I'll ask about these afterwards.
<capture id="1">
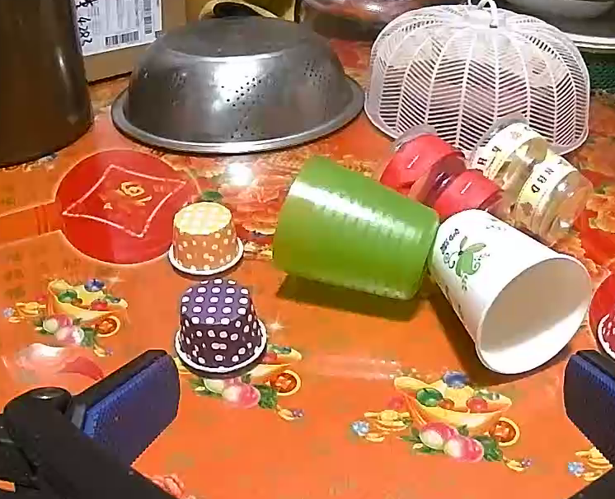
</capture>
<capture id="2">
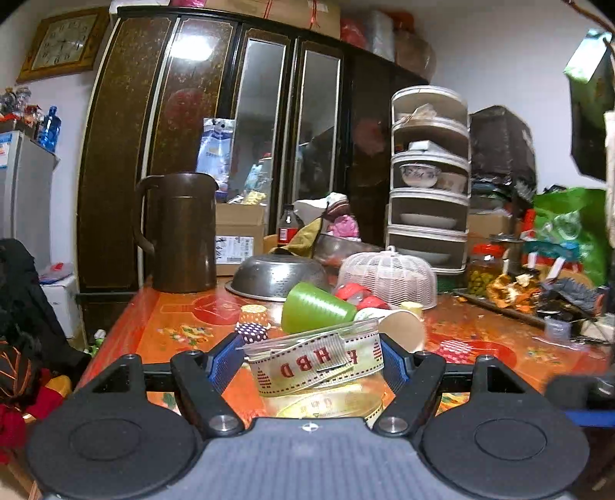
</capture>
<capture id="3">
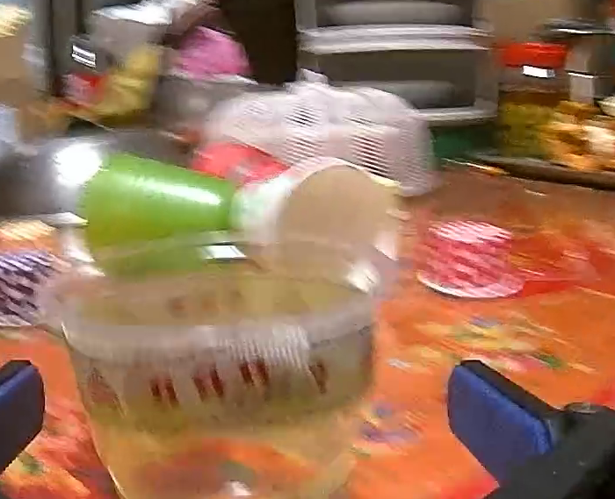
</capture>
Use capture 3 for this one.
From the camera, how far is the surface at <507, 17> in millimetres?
1117
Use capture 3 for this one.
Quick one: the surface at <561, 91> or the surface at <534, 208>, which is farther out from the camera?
surface at <561, 91>
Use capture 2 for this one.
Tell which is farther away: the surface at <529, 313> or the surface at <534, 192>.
surface at <534, 192>
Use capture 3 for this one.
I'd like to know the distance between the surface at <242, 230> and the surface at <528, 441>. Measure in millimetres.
267
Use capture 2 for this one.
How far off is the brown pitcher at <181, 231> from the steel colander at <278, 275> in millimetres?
231
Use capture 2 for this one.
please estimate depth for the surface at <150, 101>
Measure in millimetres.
948
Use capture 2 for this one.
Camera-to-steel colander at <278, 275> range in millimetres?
594
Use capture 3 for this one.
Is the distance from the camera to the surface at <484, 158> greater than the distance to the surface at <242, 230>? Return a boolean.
true
